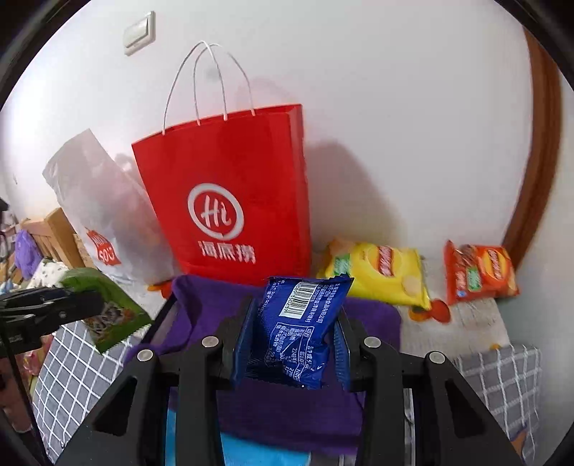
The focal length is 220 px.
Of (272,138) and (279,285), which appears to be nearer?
(279,285)

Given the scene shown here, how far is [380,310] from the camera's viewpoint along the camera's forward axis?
0.916ft

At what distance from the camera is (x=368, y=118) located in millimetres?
285

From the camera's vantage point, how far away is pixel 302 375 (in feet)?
0.278

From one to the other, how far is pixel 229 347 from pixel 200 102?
1.269ft

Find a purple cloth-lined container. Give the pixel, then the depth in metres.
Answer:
[287,405], 0.211 metres

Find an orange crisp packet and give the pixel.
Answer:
(481, 272)

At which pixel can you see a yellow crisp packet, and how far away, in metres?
[380,272], 0.322 metres

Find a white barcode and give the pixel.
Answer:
(299, 300)

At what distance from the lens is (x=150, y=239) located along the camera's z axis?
13.28 inches

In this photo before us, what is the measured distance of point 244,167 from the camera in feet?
0.735

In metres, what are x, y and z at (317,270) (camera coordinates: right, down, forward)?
(0.046, 0.046, 0.391)

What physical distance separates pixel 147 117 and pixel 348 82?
37.8 centimetres

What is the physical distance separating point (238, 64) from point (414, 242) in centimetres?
45.2

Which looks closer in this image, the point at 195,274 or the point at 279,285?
the point at 279,285

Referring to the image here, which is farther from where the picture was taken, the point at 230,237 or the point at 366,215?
the point at 366,215

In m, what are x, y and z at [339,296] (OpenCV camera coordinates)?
(0.023, 0.025, 0.101)

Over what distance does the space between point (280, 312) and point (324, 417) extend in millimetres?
193

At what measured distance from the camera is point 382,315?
27.3 cm

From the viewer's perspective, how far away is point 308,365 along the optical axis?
0.085 meters

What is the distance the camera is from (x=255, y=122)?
189 mm
